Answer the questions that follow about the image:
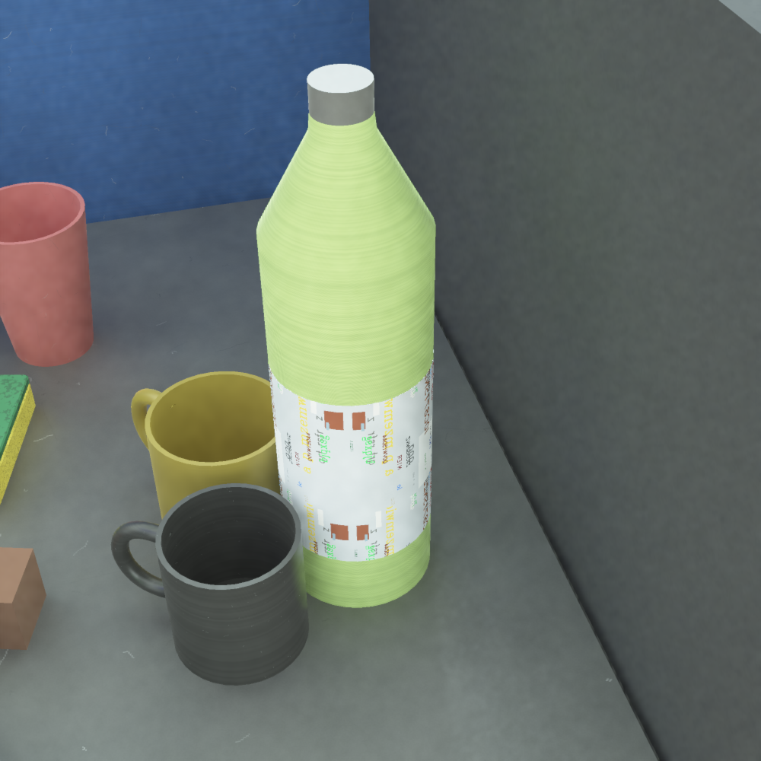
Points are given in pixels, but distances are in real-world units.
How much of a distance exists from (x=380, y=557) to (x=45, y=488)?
0.803 feet

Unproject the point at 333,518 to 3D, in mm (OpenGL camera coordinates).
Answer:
(-26, -76, -654)

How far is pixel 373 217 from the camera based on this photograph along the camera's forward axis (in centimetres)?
55.0

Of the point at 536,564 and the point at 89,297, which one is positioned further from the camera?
the point at 89,297

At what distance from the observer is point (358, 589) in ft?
2.261

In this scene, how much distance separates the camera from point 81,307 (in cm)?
86.5

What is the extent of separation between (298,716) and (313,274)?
246 millimetres

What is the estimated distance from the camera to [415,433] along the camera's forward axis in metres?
0.635

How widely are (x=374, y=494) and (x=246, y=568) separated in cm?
11.2

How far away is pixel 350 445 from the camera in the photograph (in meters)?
0.618

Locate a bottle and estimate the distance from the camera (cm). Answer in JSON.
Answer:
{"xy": [351, 348], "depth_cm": 57.8}

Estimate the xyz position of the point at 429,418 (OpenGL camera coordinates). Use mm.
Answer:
(27, -20, -646)

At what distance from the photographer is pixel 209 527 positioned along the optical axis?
68.0 centimetres

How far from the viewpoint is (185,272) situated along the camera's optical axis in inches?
38.35

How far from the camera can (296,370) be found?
0.598 m

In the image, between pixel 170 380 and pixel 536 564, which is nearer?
pixel 536 564

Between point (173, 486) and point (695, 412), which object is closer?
point (695, 412)

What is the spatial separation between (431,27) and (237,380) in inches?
11.12
